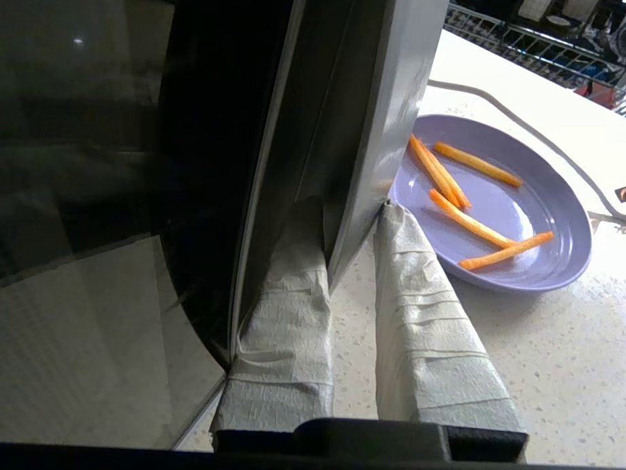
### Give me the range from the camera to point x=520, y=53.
1.009 m

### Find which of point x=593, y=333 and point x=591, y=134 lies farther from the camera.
point x=591, y=134

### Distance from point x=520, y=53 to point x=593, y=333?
0.864 m

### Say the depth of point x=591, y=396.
0.315 m

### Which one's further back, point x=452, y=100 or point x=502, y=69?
point x=502, y=69

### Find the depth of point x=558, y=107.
0.570 m

